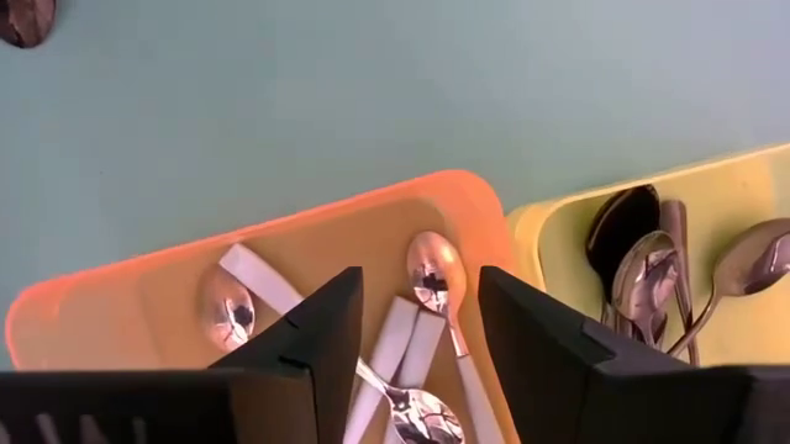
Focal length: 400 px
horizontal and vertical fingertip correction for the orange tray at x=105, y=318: 0.161 meters to the left; 0.065 meters down
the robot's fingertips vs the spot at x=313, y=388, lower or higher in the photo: higher
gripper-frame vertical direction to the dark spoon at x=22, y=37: up
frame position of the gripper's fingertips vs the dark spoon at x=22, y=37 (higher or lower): lower
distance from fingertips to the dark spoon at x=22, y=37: 0.237 meters
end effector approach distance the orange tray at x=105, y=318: 0.081 meters
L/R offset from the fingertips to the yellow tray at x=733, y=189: 0.187 meters to the right
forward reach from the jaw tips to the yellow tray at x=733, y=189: 0.127 meters
